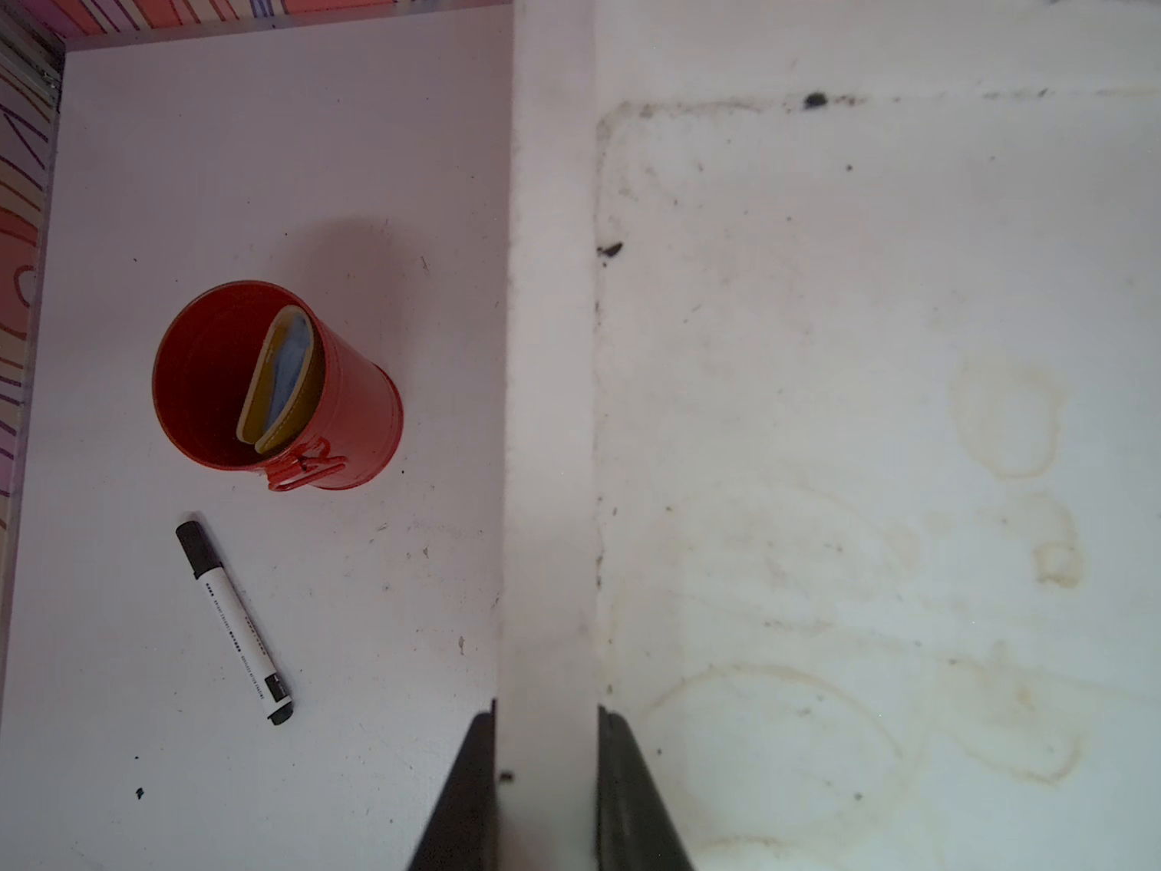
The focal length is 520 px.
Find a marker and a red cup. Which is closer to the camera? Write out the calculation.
Marker: pixel (204, 561), depth ≈ 35.9 cm
Red cup: pixel (342, 449), depth ≈ 29.7 cm
Depths: 29.7 < 35.9
Closer: red cup
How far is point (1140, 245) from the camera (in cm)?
12.5
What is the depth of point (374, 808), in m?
0.334
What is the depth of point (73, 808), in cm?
35.4
